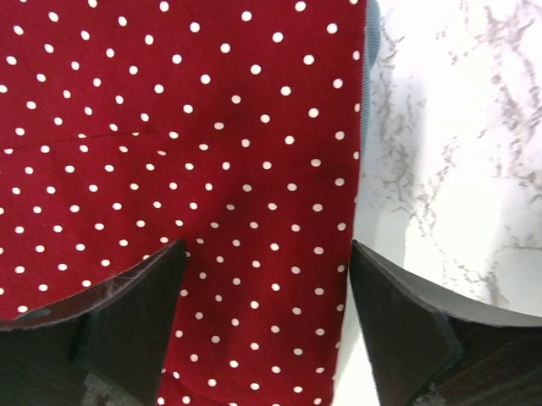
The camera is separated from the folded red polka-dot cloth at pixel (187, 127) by 5.5 inches.
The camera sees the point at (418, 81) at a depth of 5.9 inches.
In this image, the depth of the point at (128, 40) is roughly 5.4 inches.
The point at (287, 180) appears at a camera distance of 5.5 inches.
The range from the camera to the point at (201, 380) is 6.2 inches.
